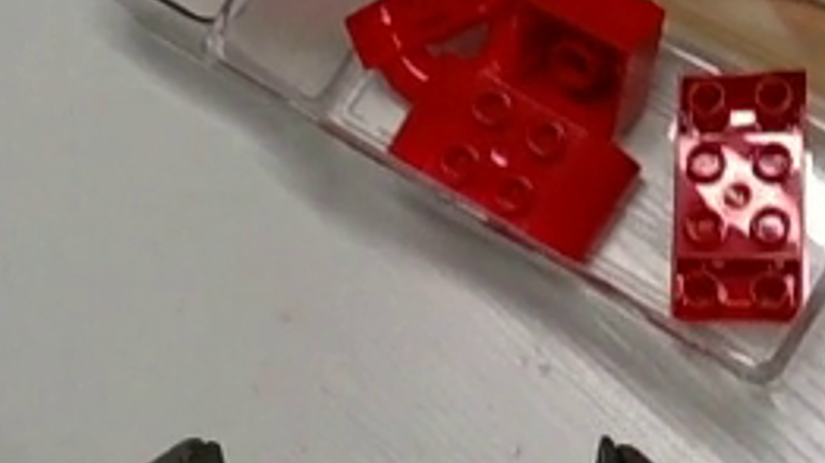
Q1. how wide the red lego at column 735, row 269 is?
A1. 3.0 cm

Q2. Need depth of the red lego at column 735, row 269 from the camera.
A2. 30.0 cm

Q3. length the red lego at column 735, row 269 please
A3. 6.1 cm

